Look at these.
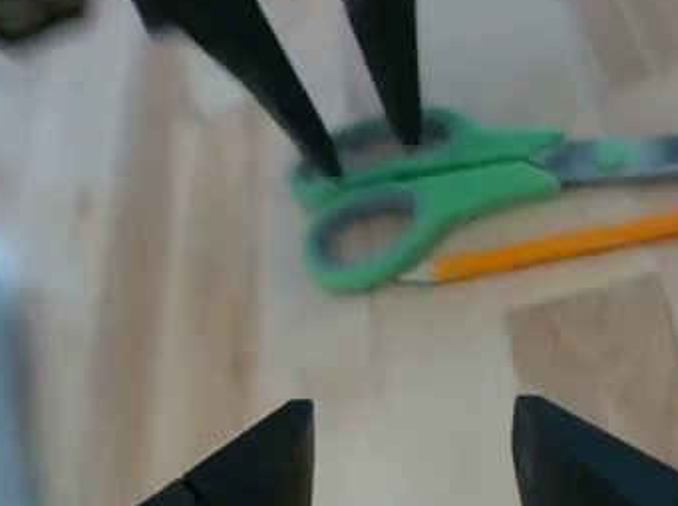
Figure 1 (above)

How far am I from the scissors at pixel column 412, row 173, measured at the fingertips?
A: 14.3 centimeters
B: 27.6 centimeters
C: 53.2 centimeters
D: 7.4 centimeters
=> A
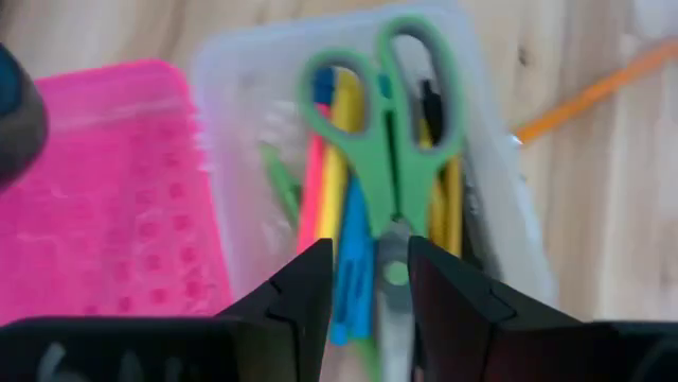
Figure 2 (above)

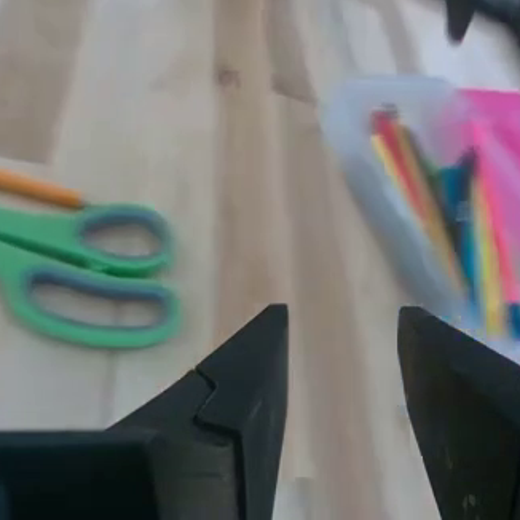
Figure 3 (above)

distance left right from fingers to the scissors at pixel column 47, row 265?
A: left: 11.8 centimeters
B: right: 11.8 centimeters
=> A
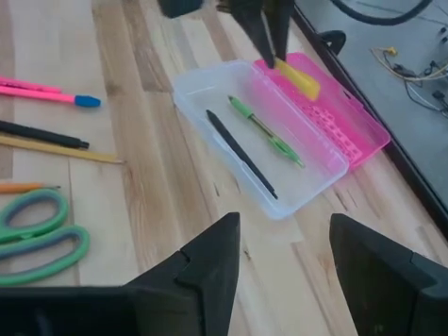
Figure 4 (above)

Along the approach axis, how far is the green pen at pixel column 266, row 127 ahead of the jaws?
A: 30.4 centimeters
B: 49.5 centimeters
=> A
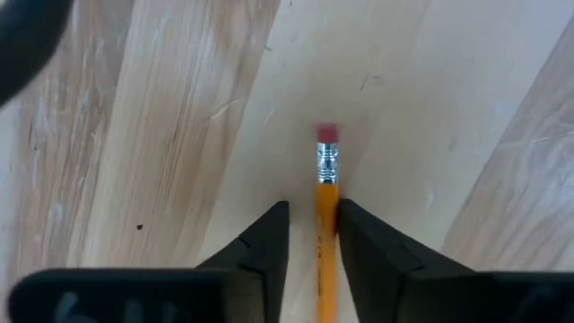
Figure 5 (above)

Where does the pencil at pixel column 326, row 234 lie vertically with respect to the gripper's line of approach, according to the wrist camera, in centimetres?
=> down: 0.3 centimeters
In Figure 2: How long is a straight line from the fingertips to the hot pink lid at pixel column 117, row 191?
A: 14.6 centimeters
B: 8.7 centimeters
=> A
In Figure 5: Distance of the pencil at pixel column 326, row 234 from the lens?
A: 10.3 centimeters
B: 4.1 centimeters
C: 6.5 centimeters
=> A
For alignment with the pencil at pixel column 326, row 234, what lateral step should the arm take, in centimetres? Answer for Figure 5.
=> right: 0.3 centimeters
